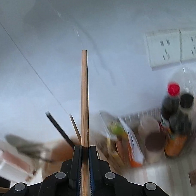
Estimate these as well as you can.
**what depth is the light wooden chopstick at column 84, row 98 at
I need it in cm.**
13.6 centimetres

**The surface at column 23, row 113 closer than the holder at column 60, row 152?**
no

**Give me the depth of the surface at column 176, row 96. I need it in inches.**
11.5 inches

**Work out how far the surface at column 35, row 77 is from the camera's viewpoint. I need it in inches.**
12.5 inches

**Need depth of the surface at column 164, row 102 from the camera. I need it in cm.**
33.7 centimetres

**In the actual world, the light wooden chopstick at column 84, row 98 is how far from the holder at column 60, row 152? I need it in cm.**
21.6 centimetres

